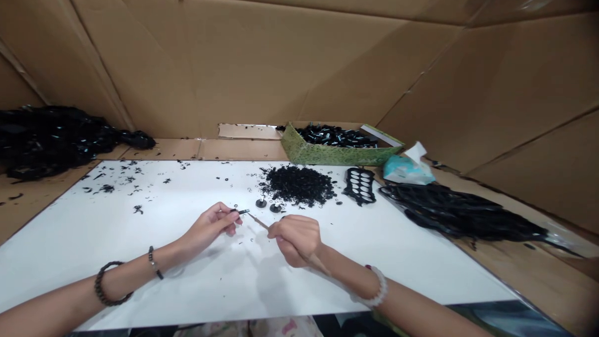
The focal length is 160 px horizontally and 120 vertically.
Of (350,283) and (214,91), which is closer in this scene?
(350,283)

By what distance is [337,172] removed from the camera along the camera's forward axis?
579 mm

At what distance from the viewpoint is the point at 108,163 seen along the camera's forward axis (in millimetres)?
291

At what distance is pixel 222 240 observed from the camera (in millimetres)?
256

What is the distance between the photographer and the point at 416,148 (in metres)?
0.55

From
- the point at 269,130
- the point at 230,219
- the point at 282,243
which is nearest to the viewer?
the point at 282,243

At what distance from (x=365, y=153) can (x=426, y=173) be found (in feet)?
0.55

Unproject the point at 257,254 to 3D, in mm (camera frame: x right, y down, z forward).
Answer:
(-69, 199, 263)

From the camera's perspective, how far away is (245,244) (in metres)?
0.27

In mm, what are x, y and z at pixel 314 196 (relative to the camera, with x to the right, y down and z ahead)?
(33, 93, 426)

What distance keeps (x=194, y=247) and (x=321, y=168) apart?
46.6 cm

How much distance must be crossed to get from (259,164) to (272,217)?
0.23m

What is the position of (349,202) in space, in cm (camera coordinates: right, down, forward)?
(11.4, 11.4, 46.0)

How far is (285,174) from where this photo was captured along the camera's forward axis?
0.45 m

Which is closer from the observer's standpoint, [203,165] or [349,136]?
[203,165]

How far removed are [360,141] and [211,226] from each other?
558 mm

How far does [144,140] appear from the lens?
1.251ft

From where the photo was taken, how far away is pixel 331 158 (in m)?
0.55

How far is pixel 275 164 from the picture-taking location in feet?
1.69

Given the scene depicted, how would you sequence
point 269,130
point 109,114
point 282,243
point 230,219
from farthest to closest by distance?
1. point 269,130
2. point 109,114
3. point 230,219
4. point 282,243

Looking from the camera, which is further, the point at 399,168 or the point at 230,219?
the point at 399,168

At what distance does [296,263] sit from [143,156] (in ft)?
1.72

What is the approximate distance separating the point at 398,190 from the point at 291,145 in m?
0.32
